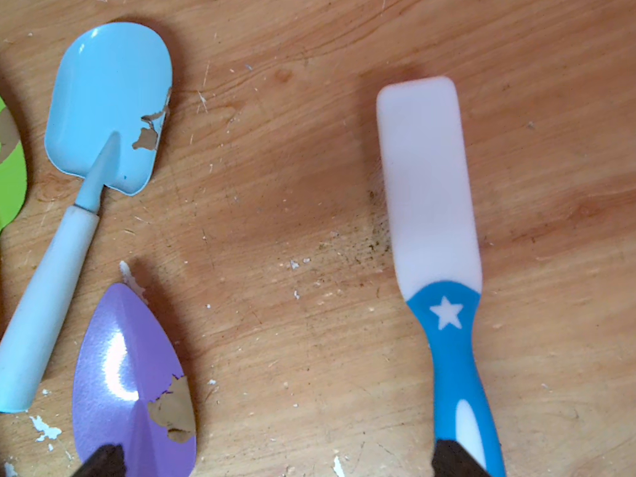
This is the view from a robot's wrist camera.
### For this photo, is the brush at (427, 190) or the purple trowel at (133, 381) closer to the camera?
It's the brush.

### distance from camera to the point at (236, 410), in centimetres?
Close to 21.3cm.

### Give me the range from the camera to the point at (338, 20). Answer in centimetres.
The camera is 22.5cm from the point at (338, 20).

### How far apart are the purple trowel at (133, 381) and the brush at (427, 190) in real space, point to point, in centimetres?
approx 17.3cm

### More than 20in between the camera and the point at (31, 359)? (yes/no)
no

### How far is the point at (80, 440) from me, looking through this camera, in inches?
The point at (80, 440) sits about 8.4in away.

